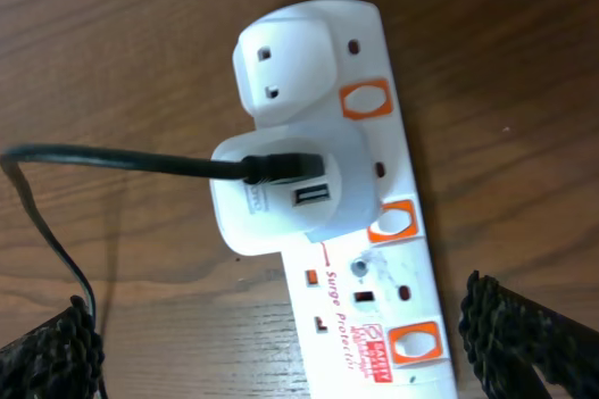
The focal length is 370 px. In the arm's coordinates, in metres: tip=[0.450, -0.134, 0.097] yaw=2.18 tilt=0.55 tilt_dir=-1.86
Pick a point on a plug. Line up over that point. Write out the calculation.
Plug: at (301, 212)
Going straight down, the gripper lands at: (328, 268)
Gap right in the picture ≈ -0.004 m
Gap up in the picture ≈ 0.027 m
Picture right, in the arm's axes = (cos(yaw), sin(yaw)) = (cos(2.18), sin(2.18)) = (-0.572, 0.820)
Picture up, in the arm's axes = (-sin(yaw), cos(yaw)) = (-0.820, -0.572)
Move = gap right · picture right + gap up · picture up = -0.004 · (-0.572, 0.820) + 0.027 · (-0.820, -0.572) = (-0.020, -0.019) m
Target = tip + move = (0.450, -0.134) + (-0.020, -0.019) = (0.430, -0.153) m
Length of the move = √((-0.020)² + (-0.019)²) = 0.028 m
Lined up to begin with (within 0.02 m)? 0.028 ≥ 0.02, so no
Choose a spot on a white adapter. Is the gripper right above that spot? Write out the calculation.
White adapter: at (314, 76)
Going straight down, the gripper lands at: (328, 268)
Gap right in the picture ≈ -0.007 m
Gap up in the picture ≈ 0.085 m
Picture right, in the arm's axes = (cos(yaw), sin(yaw)) = (cos(2.18), sin(2.18)) = (-0.572, 0.820)
Picture up, in the arm's axes = (-sin(yaw), cos(yaw)) = (-0.820, -0.572)
Move = gap right · picture right + gap up · picture up = -0.007 · (-0.572, 0.820) + 0.085 · (-0.820, -0.572) = (-0.066, -0.054) m
Target = tip + move = (0.450, -0.134) + (-0.066, -0.054) = (0.384, -0.188) m
Length of the move = √((-0.066)² + (-0.054)²) = 0.085 m
Lined up (within 0.02 m)? 0.085 ≥ 0.02, so no
